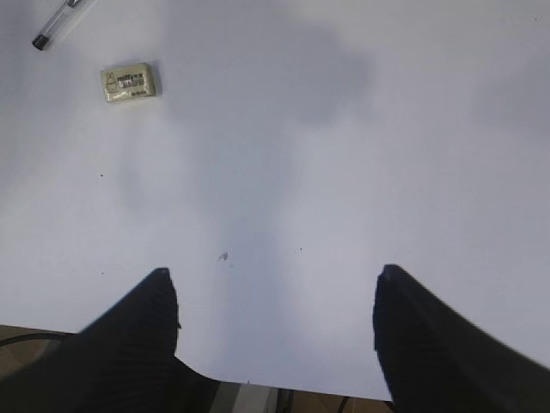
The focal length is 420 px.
[request] Please tell me the depth of the surface at (391, 193) as seen from the camera. (in millimetres) Tell me briefly.
[reply] Looking through the camera, the surface at (391, 193) is about 294 millimetres away.
[request] How far away does the surface at (412, 18) sit from the point where this was shot? (in millimetres) Tell me briefly.
[reply] The estimated depth of the surface at (412, 18) from the camera is 278 millimetres.
[request] Measure how far the surface at (391, 193) and the surface at (5, 64) are from each other. (in millimetres) Tell me briefly.
[reply] The estimated distance from the surface at (5, 64) to the surface at (391, 193) is 290 millimetres.
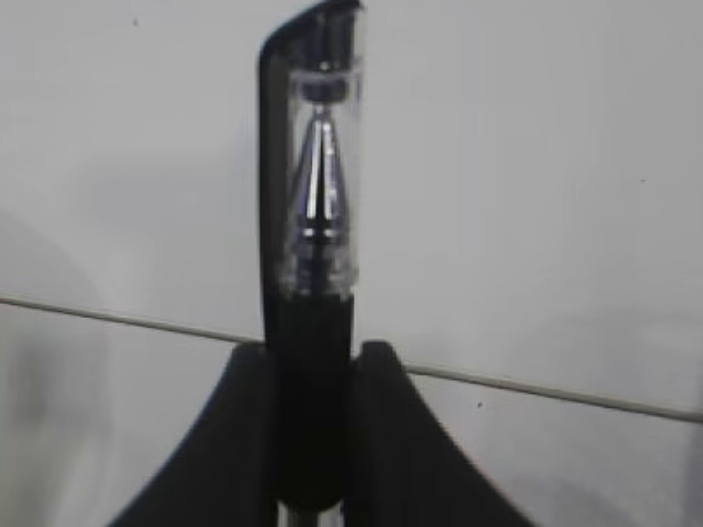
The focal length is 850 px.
[request] Please tell me the depth of the surface at (698, 489) as seen from the camera. (in millimetres) Tell me briefly.
[reply] Looking through the camera, the surface at (698, 489) is about 307 millimetres away.
[request] How far away does the surface at (339, 349) sit from the point where this was shot? (in millimetres) Tell me briefly.
[reply] The estimated depth of the surface at (339, 349) from the camera is 111 millimetres.
[request] Measure how far the surface at (13, 156) and the surface at (58, 98) are from each other. (in millimetres) Tell me briefly.
[reply] The estimated distance from the surface at (58, 98) to the surface at (13, 156) is 38 millimetres.
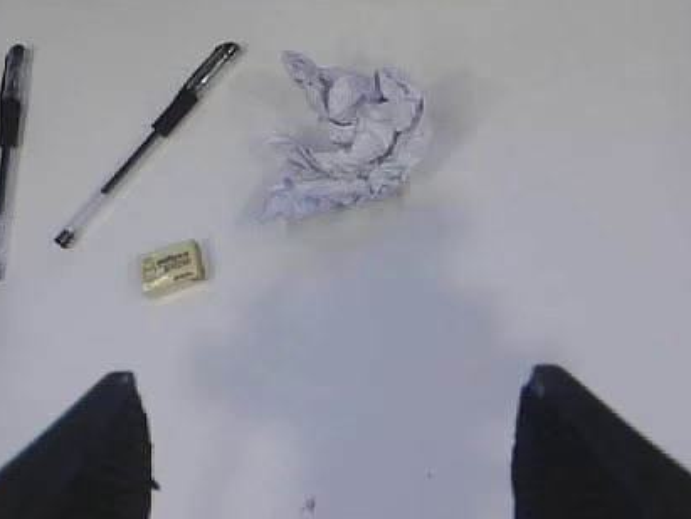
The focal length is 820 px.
[request] Please tell me the depth of the surface at (232, 425) as seen from the camera. (in millimetres) Tell me briefly.
[reply] Looking through the camera, the surface at (232, 425) is about 405 millimetres away.
[request] How far away does the surface at (501, 514) sit from the point where this was shot? (in millimetres) Tell me briefly.
[reply] The estimated depth of the surface at (501, 514) from the camera is 367 millimetres.
[request] Measure how far the surface at (89, 415) and the surface at (130, 61) are from each other. (in millimetres) Tell me briefly.
[reply] The estimated distance from the surface at (130, 61) to the surface at (89, 415) is 422 millimetres.
